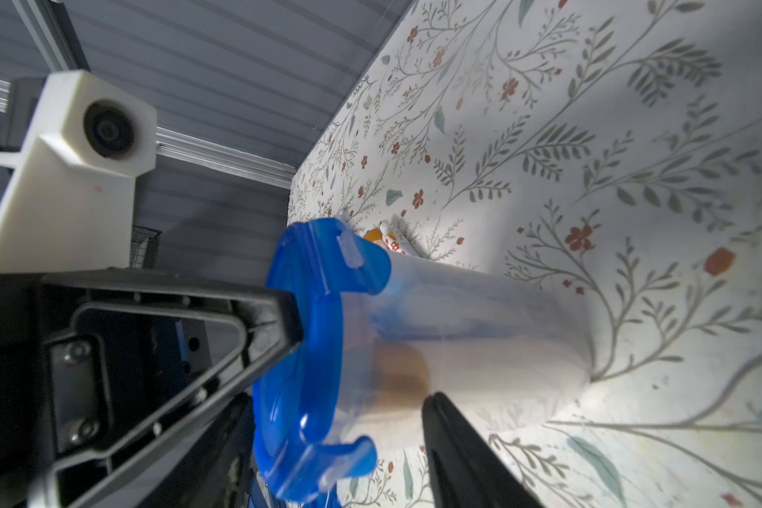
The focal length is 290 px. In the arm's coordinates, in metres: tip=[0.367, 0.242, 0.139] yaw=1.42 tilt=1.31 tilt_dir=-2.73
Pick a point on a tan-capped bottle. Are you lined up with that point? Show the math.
Tan-capped bottle: at (399, 375)
Where the gripper would land, going straight down: (344, 408)
Error right in the picture ≈ 0.018 m
Error up in the picture ≈ 0.009 m
Picture right, in the arm's axes = (cos(yaw), sin(yaw)) = (cos(1.42), sin(1.42)) = (0.150, 0.989)
Picture up, in the arm's axes = (-sin(yaw), cos(yaw)) = (-0.989, 0.150)
Move = error right × picture right + error up × picture up = 0.018 × (0.150, 0.989) + 0.009 × (-0.989, 0.150) = (-0.006, 0.019) m
Goal = tip + move = (0.367, 0.242) + (-0.006, 0.019) = (0.361, 0.261) m
Distance to move = √((-0.006)² + 0.019²) = 0.01992 m
Lined up (within 0.02 m)? 0.01992 < 0.02, so yes
